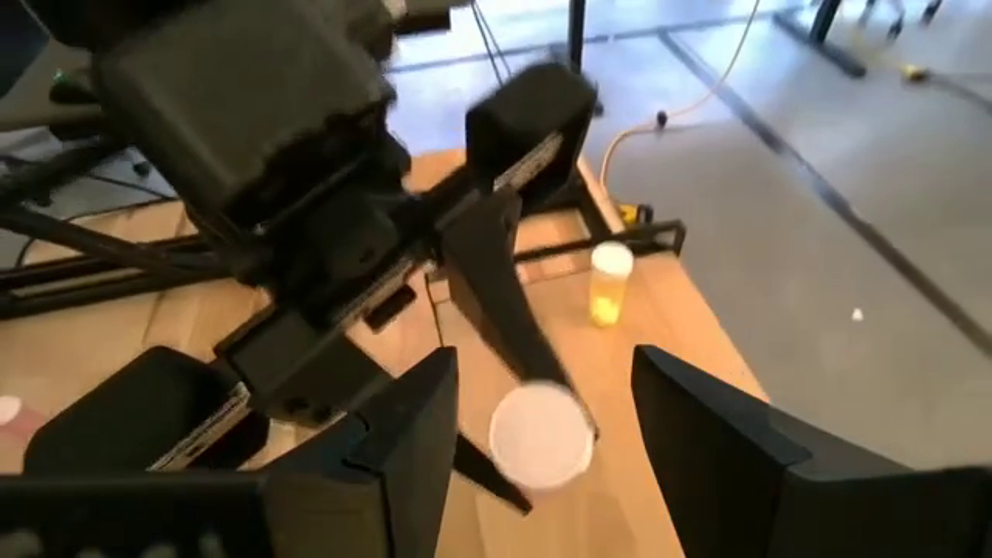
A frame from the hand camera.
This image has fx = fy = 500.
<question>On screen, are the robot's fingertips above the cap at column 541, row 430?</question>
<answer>Yes.</answer>
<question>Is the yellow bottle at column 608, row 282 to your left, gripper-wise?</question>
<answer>no</answer>
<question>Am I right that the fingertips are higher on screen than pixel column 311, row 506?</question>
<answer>Yes.</answer>
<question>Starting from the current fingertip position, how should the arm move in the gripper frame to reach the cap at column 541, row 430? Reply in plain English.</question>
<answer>Relative to the jaws and in their own frame, the cap at column 541, row 430 is 0.1 cm left, 2.6 cm down and 1.2 cm forward.</answer>
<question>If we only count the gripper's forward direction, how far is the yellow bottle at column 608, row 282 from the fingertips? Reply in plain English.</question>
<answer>The fingertips would come level with the yellow bottle at column 608, row 282 after a forward move of 21.6 cm.</answer>
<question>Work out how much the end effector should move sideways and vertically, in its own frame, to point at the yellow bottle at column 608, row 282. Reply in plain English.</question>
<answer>To center the yellow bottle at column 608, row 282 on the tool axis, the gripper moves 5.7 cm right and 6.4 cm down.</answer>
